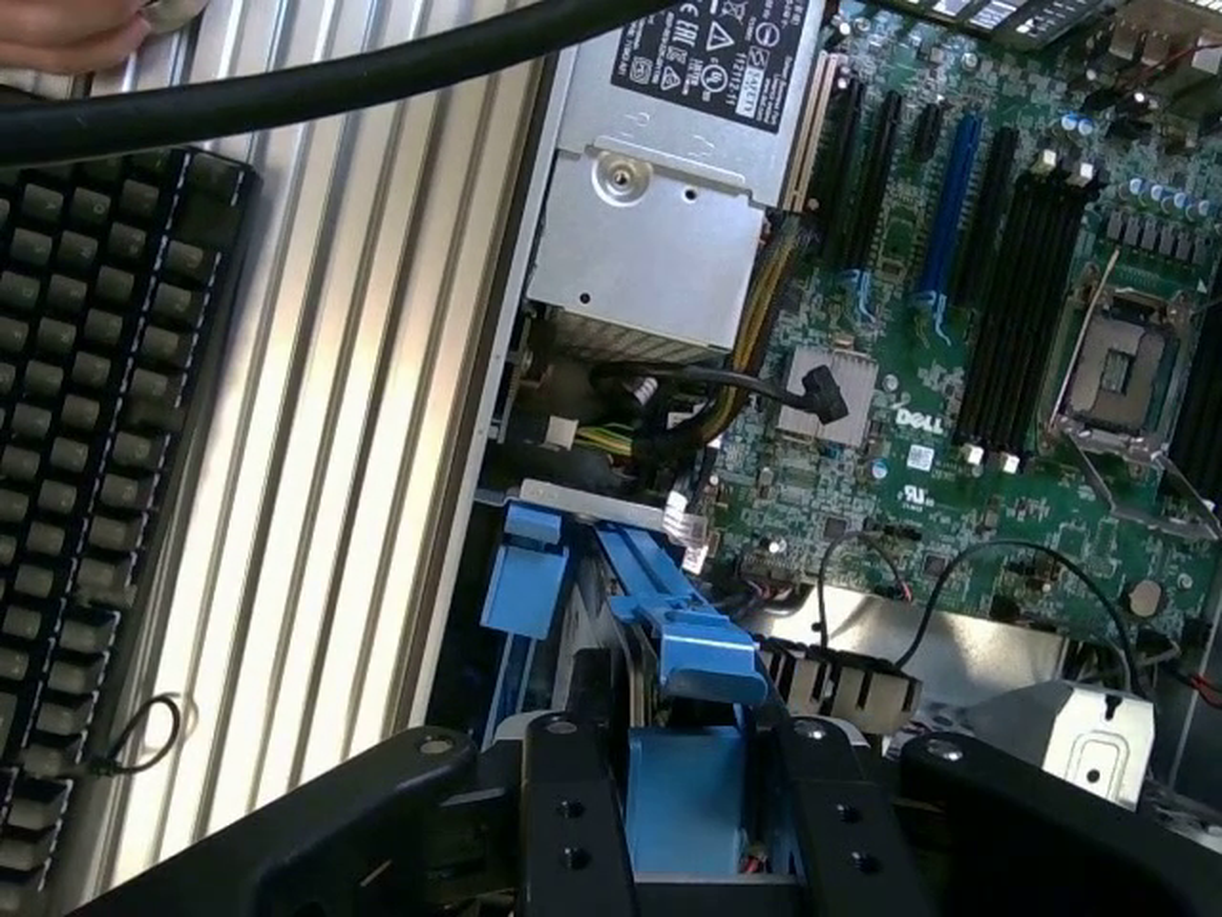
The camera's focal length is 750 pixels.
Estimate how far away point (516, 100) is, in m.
0.37
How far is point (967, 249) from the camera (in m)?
0.38
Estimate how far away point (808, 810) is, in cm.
8.8
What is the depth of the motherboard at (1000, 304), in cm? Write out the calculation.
True size ≈ 26.0 cm
Edge pixels: (961, 548), (1042, 50)
Apparent size = sqrt((1042 - 961)^2 + (548 - 50)^2) = 505 px
Distance = focal length * true size / apparent size = 750 * 26.0 / 505 = 38.6 cm
